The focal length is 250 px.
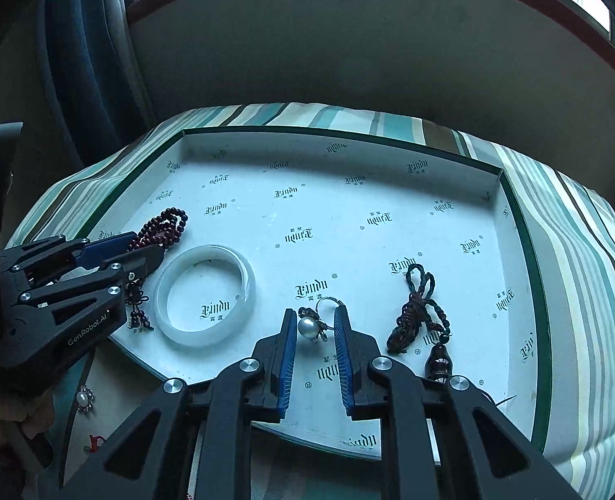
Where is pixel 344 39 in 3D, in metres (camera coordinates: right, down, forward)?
(0.081, -0.493, 0.433)

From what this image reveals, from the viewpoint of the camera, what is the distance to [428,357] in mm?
112

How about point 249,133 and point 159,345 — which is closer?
point 159,345

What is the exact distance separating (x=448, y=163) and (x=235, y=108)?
389 millimetres

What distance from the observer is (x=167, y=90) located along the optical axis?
62.9cm

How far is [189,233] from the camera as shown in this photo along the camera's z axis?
187 millimetres

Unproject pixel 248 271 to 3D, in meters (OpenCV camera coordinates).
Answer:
(-0.035, 0.013, 0.148)

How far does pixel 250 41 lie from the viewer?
18.87 inches

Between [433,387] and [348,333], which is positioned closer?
[433,387]

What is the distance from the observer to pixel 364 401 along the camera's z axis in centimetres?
6.3

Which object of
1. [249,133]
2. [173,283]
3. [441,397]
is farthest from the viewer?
[249,133]

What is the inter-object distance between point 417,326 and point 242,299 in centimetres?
9.7

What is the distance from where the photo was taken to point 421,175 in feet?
0.657

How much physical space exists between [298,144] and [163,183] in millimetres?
154

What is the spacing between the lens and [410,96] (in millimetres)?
501

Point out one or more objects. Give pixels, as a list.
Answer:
- small pearl brooch (83, 398)
- pearl ring (312, 324)
- dark knotted cord pendant (419, 315)

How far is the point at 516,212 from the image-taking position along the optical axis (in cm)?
13.7
